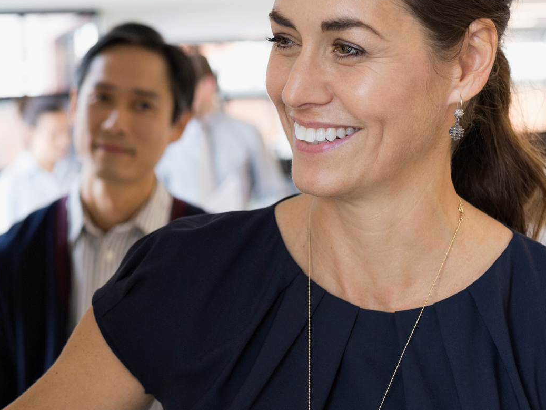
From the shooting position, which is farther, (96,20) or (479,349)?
(96,20)

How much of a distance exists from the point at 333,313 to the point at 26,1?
9.56m

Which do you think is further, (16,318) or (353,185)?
(16,318)

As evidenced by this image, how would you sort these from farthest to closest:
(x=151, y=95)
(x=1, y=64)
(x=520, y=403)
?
(x=1, y=64)
(x=151, y=95)
(x=520, y=403)

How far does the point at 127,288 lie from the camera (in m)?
1.21

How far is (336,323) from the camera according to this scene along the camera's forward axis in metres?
1.20

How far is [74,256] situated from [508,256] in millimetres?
857

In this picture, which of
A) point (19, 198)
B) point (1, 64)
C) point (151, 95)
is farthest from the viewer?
point (1, 64)

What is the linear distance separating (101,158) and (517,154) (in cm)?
81

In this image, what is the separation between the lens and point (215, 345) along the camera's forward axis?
1193mm

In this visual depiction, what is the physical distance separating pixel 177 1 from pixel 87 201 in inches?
348

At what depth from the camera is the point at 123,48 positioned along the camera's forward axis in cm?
186

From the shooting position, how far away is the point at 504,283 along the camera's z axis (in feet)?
3.91

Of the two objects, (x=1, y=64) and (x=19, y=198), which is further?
(x=1, y=64)

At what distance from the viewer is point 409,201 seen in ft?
4.03

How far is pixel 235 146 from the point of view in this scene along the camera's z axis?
4840 mm

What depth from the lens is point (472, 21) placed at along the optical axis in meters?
1.22

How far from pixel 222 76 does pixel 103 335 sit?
36.8ft

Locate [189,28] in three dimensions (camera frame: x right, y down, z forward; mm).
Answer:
(-1036, -2185, 11658)

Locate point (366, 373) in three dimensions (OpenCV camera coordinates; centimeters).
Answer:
(11, 21, 117)

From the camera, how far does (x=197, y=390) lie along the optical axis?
1.19 metres

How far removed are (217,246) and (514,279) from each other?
38cm

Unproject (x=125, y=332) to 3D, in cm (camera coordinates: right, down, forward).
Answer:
(-19, 16, 119)
